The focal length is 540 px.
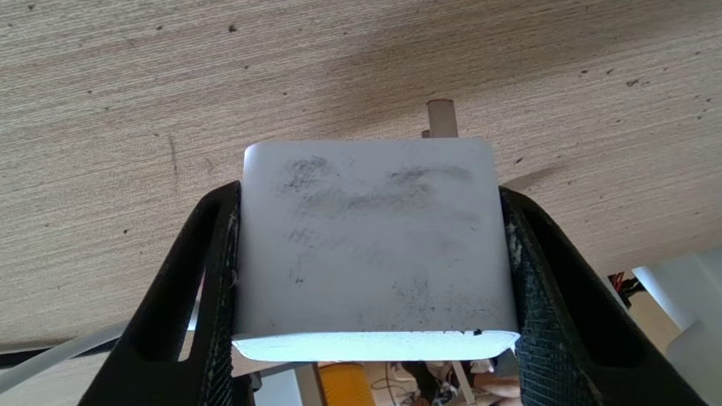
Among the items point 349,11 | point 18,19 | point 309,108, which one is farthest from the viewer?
point 309,108

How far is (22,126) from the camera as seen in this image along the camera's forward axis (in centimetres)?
12.0

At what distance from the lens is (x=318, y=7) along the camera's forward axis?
118 millimetres

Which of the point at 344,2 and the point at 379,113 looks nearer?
the point at 344,2

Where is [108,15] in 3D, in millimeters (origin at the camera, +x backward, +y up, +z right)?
(-104, 37, -50)

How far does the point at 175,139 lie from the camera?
0.138m

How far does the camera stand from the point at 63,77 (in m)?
0.113

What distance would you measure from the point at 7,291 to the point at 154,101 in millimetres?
94

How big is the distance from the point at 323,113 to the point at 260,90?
0.066 feet

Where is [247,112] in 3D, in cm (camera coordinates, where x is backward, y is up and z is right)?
(-13.8, 2.3, -2.9)

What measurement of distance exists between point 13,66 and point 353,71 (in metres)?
0.076

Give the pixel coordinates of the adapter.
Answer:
(371, 243)

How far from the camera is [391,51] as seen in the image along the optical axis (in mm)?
135

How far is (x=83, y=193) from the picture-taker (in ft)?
0.469

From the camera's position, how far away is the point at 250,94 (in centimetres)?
13.3

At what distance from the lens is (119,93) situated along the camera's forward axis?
0.122m

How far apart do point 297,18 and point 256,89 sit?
0.86 inches

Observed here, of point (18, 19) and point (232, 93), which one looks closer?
point (18, 19)
